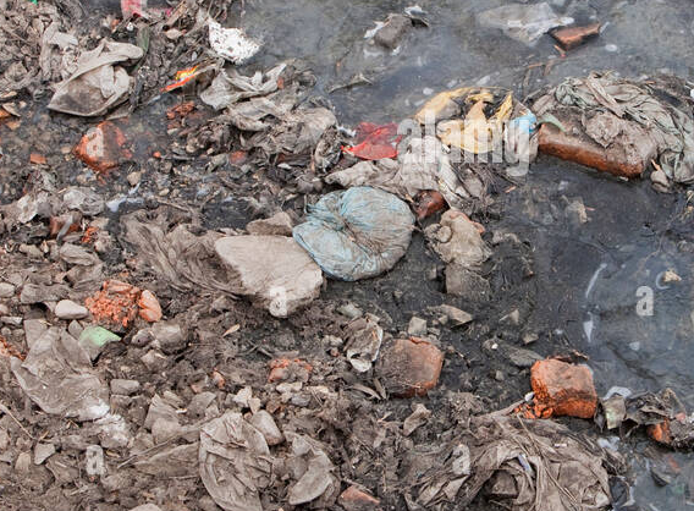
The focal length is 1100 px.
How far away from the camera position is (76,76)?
5.40 m

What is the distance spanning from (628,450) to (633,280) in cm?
76

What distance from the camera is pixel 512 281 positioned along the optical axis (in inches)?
186

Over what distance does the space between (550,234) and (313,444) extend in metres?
1.42

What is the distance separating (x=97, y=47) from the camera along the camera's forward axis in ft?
18.2

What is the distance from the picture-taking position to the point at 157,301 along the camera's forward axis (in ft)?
15.3

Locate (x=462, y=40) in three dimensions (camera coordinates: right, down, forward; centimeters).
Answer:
(58, -108, 546)

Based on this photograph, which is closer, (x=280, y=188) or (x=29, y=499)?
(x=29, y=499)

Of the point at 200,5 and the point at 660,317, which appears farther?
the point at 200,5

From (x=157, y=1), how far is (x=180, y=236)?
1.53 m

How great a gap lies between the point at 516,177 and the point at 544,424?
1.22 meters

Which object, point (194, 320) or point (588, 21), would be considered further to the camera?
point (588, 21)

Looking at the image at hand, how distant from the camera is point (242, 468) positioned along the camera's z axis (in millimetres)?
4162

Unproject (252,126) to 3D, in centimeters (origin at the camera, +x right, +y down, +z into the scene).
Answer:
(-43, -60, 516)

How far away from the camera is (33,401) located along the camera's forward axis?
14.4ft

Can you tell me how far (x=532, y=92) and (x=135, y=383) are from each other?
89.4 inches

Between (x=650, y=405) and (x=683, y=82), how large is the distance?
168cm

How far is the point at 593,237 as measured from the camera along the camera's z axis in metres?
4.81

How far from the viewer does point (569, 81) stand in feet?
16.7

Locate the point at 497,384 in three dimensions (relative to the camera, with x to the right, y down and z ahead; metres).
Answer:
(0.62, 0.53, 4.49)

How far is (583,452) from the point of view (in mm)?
4251
